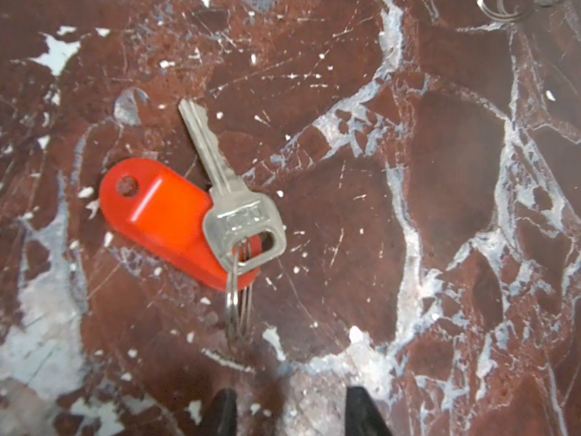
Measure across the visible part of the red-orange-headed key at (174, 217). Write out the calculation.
Physical span ≈ 2.2 cm
Opposite edges: (152, 253), (195, 185)
Span in pixels = √((195 - 152)² + (253 - 185)²) = 80 px
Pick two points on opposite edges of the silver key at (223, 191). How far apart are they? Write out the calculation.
Physical span ≈ 5.2 cm
Opposite edges: (178, 107), (263, 264)
Span in pixels = √((263 - 178)² + (264 - 107)²) = 179 px
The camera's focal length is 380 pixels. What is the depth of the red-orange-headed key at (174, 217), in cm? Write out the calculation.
Distance = focal length · physical span / span in pixels = 380 · 2.2 / 80 = 10.5 cm
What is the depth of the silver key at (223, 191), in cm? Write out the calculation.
Distance = focal length · physical span / span in pixels = 380 · 5.2 / 179 = 11.0 cm
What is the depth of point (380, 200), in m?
0.15
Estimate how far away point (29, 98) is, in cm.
10.2
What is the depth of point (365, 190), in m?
0.14
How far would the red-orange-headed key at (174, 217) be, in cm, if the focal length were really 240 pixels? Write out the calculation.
Distance = focal length · physical span / span in pixels = 240 · 2.2 / 80 = 6.6 cm
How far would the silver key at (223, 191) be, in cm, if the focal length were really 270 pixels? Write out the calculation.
Distance = focal length · physical span / span in pixels = 270 · 5.2 / 179 = 7.8 cm
